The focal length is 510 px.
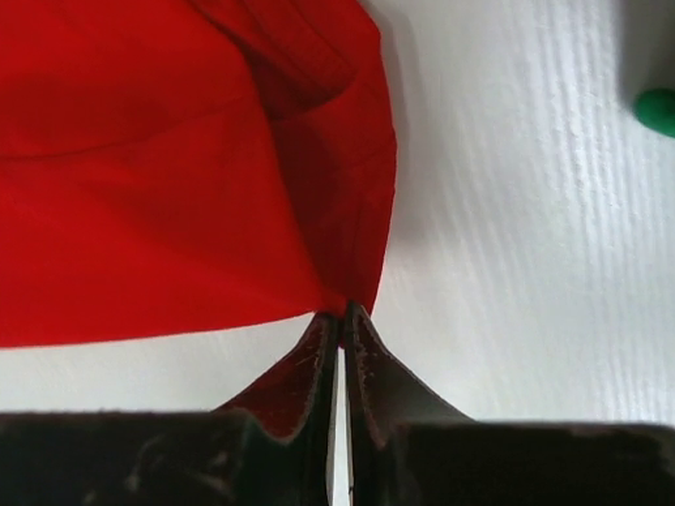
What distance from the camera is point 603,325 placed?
174mm

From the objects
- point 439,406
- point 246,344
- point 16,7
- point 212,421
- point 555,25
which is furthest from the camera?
point 246,344

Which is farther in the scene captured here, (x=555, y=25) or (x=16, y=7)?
(x=16, y=7)

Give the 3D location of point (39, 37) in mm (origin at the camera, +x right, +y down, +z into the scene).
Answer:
(-95, -69, 165)

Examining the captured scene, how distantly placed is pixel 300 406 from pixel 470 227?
109 millimetres

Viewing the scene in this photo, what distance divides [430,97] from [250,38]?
5.7 centimetres

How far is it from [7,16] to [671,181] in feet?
0.70

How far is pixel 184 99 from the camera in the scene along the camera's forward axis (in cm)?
16.6

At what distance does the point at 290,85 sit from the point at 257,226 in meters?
0.05

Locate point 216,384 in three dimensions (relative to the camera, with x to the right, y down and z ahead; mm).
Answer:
(-54, 59, 231)

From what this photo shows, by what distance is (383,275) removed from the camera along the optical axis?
0.18 meters

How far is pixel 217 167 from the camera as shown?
172mm

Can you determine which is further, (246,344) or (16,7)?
(246,344)

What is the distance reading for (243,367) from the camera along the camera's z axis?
22.3 cm

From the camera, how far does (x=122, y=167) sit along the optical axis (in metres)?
0.18

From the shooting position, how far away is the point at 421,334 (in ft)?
0.63

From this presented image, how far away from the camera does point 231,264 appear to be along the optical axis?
185 millimetres

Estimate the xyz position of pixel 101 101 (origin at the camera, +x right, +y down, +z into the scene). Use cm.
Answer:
(-7.9, -5.1, 17.2)

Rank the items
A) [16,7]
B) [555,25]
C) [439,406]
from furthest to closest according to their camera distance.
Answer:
[16,7]
[555,25]
[439,406]

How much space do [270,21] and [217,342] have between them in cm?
13.0

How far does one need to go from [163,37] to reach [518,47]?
107 millimetres

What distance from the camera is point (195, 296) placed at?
0.661ft

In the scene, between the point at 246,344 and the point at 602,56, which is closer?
the point at 602,56
